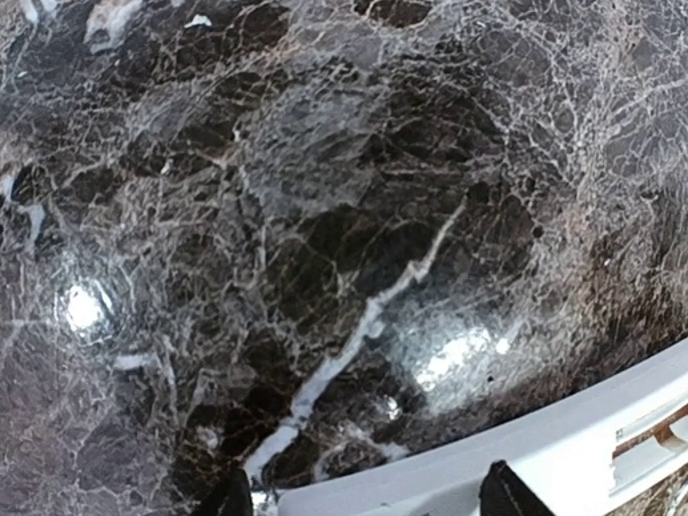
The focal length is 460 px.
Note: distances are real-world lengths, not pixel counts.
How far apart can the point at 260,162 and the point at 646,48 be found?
13.1 centimetres

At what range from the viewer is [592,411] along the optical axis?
0.348 ft

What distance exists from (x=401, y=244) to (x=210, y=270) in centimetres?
4.5

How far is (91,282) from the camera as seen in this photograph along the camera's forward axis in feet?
0.311

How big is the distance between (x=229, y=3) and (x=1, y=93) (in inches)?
2.42

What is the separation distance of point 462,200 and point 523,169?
0.066ft

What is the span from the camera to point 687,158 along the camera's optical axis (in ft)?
0.411

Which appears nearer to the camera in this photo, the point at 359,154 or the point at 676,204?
the point at 359,154

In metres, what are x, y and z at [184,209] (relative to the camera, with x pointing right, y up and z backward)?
(-0.036, 0.011, -0.098)

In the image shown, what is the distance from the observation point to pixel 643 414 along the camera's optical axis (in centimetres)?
10.4

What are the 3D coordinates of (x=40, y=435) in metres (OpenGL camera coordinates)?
(-0.079, -0.046, -0.094)

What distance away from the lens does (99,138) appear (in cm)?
9.2

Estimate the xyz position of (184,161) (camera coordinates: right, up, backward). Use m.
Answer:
(-0.036, 0.021, -0.097)

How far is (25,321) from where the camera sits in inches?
3.62

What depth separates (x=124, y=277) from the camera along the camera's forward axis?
96 mm

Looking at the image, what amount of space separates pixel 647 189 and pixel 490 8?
75 millimetres

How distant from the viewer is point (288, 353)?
105 mm

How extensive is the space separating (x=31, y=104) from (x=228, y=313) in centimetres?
7.1

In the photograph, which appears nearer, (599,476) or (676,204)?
(599,476)

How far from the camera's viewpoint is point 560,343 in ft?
0.391
